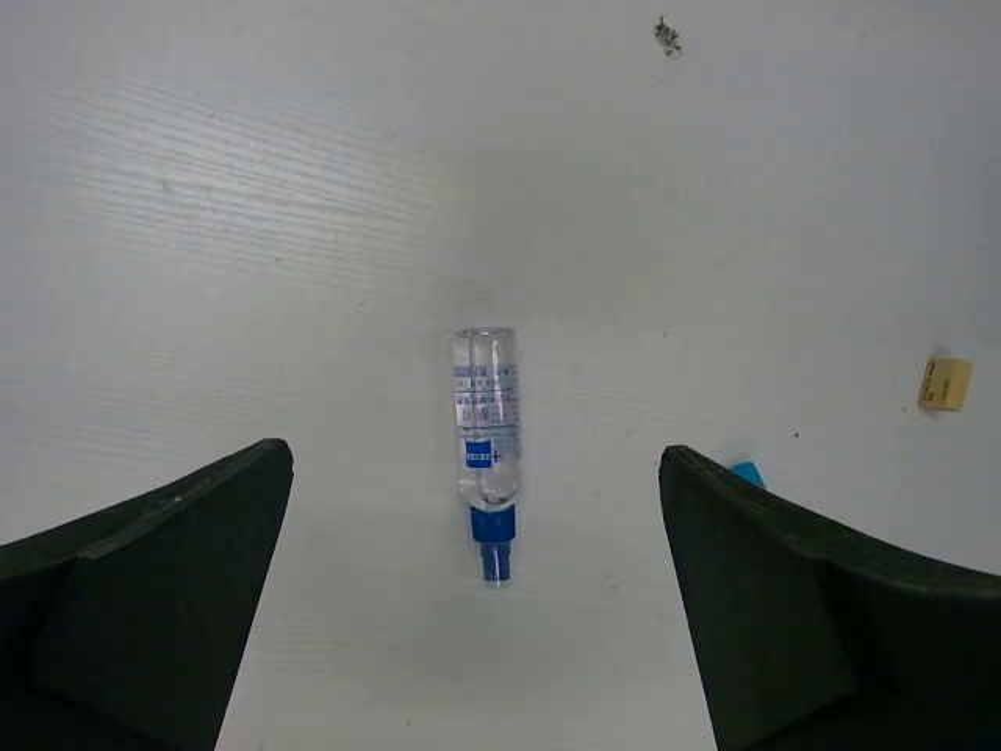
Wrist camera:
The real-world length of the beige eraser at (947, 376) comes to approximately 3 centimeters.
